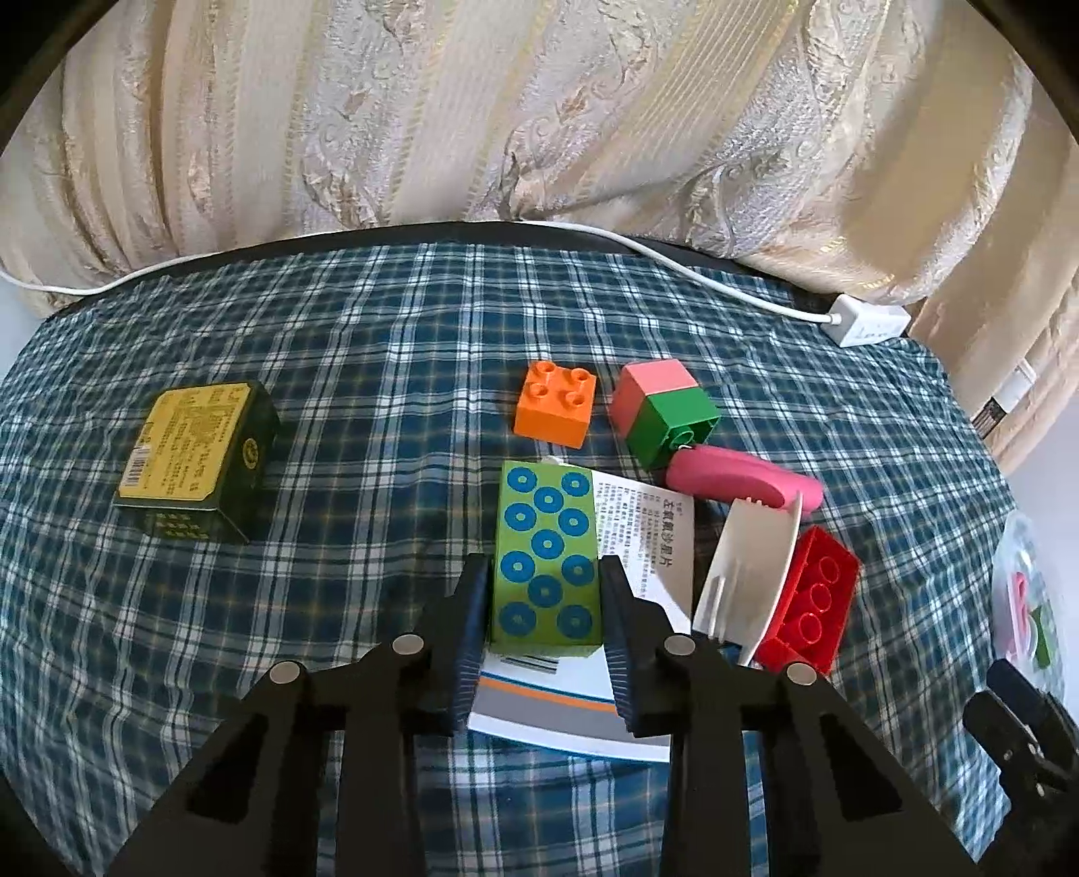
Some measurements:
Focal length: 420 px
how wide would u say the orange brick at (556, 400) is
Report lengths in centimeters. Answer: It's about 3.1 centimeters across.
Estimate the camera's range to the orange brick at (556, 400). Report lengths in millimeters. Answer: Roughly 179 millimeters from the viewpoint.
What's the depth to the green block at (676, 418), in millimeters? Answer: Maybe 167 millimeters.
